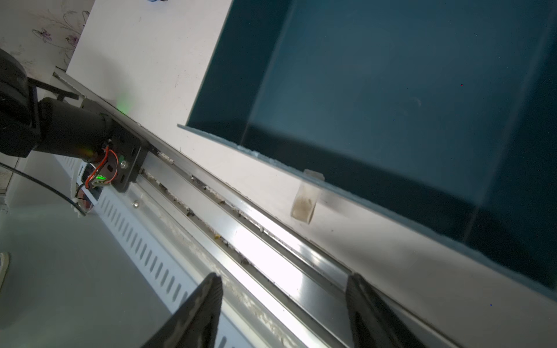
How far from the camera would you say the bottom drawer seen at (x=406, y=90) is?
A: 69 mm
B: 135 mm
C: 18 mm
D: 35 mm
B
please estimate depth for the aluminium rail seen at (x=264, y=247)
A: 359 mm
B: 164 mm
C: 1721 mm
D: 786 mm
B
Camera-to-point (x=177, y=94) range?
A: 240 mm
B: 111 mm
A
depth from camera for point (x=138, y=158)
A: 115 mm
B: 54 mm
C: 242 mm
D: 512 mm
C
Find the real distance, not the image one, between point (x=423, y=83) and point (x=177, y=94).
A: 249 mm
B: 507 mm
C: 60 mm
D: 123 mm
A
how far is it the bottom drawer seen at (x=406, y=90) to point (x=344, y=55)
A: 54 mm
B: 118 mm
A
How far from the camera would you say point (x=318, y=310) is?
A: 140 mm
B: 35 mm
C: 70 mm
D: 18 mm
A
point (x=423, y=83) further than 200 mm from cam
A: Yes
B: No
B
